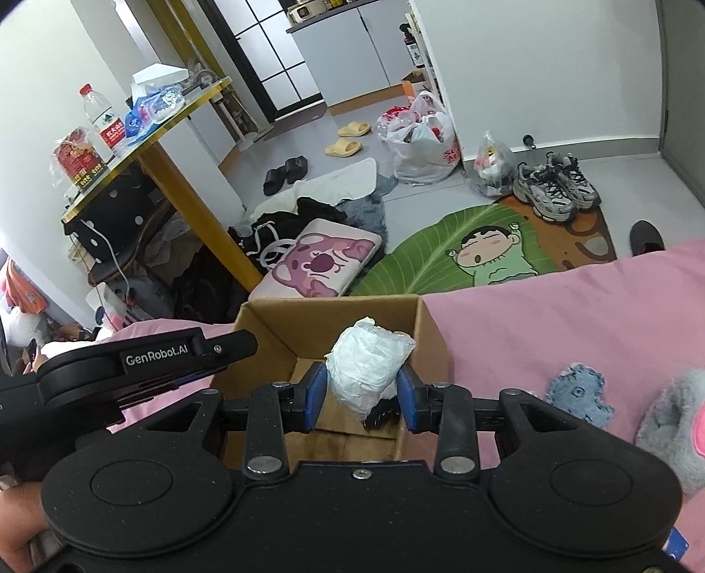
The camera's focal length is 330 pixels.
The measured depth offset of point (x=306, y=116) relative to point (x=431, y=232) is 138.7 cm.
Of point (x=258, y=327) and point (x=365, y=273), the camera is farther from point (x=365, y=273).
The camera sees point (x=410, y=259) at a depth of 99.7 cm.
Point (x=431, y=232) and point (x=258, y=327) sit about 85.4 cm from each other.
